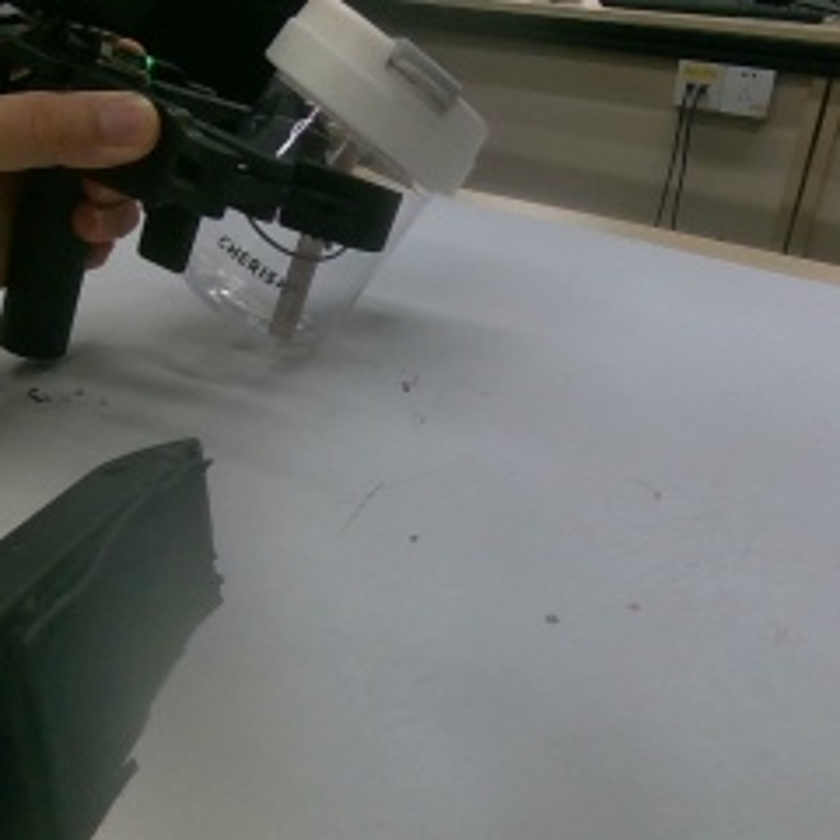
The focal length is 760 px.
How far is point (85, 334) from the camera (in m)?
0.311
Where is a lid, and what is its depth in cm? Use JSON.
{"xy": [358, 71], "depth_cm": 25.1}
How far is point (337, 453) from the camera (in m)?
0.249
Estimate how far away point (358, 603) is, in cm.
19.3
